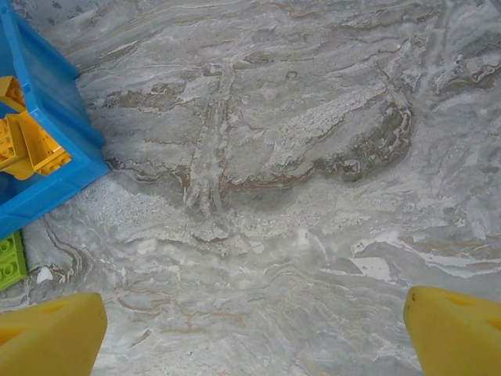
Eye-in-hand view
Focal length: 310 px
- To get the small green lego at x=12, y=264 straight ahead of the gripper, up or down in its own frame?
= down
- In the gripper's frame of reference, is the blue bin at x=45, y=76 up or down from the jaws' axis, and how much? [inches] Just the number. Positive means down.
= -1.5
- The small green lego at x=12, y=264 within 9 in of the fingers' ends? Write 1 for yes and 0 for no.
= 0
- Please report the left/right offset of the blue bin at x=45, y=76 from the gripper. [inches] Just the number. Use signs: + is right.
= -9.6
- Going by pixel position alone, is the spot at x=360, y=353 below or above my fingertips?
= below
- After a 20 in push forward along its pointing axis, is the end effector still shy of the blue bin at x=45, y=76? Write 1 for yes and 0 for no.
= 0
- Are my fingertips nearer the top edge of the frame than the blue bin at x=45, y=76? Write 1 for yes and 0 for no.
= 0
